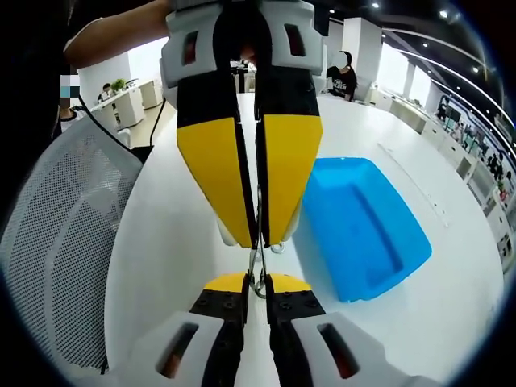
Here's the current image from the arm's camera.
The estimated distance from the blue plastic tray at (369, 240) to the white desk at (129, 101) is 349.6 cm.
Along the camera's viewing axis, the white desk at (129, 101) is 199.5 cm out.
